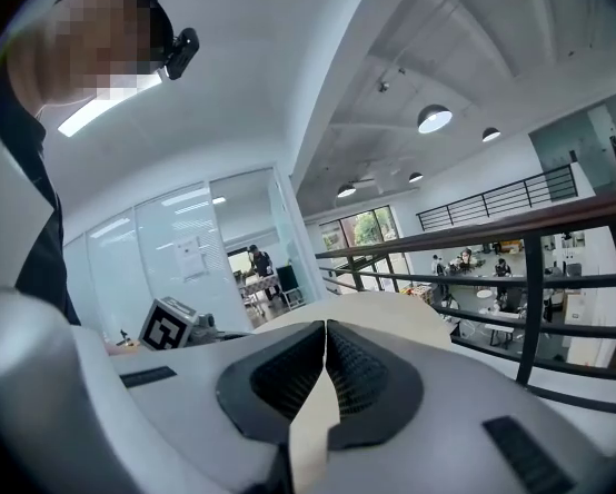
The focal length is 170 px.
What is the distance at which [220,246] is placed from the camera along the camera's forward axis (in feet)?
6.364

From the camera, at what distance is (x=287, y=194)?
7.085ft

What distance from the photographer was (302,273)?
7.569 feet

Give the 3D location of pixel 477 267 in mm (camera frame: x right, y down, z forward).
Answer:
(9367, 1327, 6637)

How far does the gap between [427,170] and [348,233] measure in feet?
14.114

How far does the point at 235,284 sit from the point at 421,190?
784.4 cm

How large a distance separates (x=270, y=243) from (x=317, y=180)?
2567 mm

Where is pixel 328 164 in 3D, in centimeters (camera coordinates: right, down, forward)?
(58.3, -247.7, 461.4)

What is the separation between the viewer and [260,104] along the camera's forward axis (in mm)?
2114

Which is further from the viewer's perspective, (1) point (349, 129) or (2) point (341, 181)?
(2) point (341, 181)

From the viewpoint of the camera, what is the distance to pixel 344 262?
5781 millimetres

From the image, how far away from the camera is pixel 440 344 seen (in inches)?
13.97

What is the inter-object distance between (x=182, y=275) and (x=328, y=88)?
238.5 cm

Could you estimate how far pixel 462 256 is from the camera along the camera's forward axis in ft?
25.316

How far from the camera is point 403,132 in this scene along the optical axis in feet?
12.353

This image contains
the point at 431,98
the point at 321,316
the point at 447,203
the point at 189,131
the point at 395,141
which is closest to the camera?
the point at 321,316

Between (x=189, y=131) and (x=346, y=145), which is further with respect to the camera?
(x=346, y=145)

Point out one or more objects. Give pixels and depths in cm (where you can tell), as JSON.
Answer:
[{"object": "railing", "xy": [527, 270]}, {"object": "desk", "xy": [383, 310], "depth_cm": 69.9}]
